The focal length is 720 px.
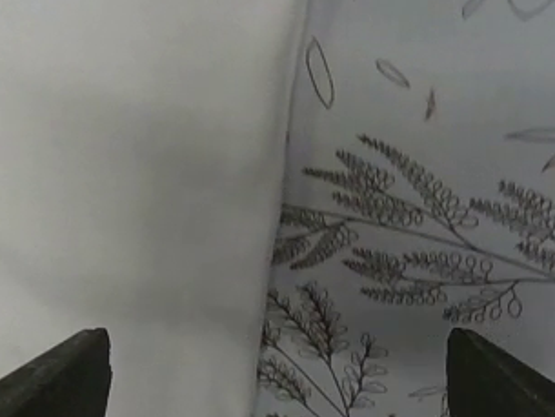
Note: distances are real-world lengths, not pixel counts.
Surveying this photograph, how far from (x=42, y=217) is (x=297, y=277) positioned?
0.197 feet

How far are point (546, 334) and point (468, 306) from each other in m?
0.017

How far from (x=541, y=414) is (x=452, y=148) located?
0.058 meters

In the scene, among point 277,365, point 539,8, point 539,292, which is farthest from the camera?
point 277,365

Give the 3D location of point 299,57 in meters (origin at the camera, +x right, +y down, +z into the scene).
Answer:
(0.004, -0.028, 0.137)

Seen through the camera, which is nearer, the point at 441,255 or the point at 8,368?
the point at 441,255

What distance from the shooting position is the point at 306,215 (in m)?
0.152

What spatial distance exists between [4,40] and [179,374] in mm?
86

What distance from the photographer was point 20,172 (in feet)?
0.527

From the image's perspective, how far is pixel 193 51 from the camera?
0.452ft

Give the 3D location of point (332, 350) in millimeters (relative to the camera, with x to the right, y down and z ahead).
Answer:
(13, 33, 165)

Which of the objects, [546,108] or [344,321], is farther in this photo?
[344,321]

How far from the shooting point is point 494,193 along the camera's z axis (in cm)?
13.9

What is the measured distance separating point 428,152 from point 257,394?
0.251 ft

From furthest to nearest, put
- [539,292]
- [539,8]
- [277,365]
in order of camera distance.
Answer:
1. [277,365]
2. [539,292]
3. [539,8]

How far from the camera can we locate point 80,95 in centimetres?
14.8

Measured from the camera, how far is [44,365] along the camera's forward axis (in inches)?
4.64

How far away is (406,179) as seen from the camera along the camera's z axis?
14.2 centimetres

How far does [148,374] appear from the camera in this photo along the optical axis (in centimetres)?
17.8

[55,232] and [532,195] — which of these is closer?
[532,195]

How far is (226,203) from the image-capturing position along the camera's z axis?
15.1 cm

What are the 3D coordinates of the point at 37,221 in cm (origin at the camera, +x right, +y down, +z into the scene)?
(-5.5, 0.3, 16.5)

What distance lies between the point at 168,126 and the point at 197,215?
0.020m
